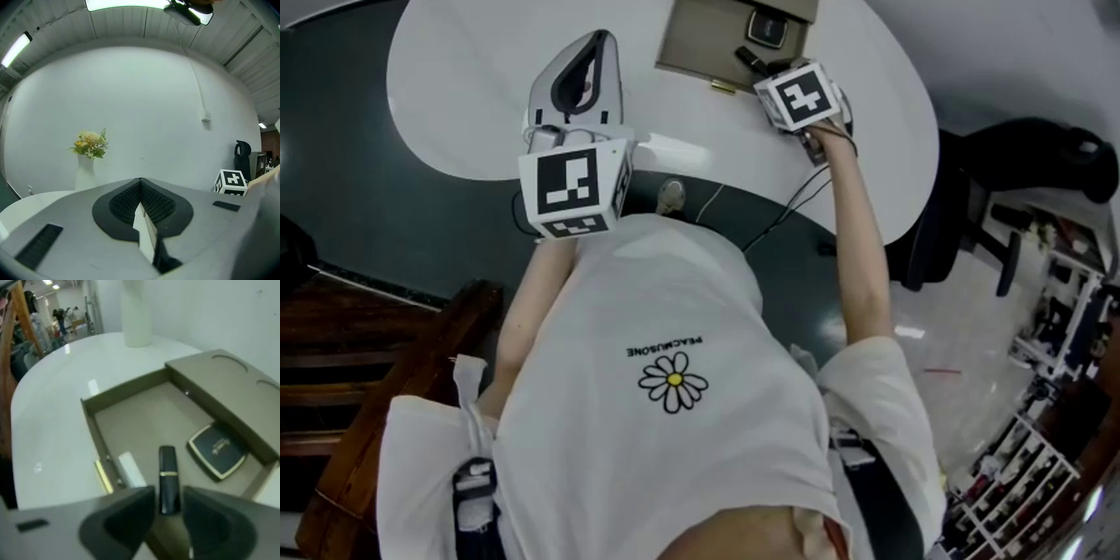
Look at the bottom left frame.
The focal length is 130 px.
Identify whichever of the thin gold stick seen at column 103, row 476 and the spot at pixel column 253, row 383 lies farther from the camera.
The spot at pixel column 253, row 383 is the more distant one.

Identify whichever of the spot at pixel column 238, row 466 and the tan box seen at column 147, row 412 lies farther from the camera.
The tan box seen at column 147, row 412 is the more distant one.

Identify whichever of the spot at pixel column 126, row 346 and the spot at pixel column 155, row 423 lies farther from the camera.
The spot at pixel column 126, row 346 is the more distant one.

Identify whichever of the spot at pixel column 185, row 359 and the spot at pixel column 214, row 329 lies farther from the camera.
The spot at pixel column 214, row 329 is the more distant one.

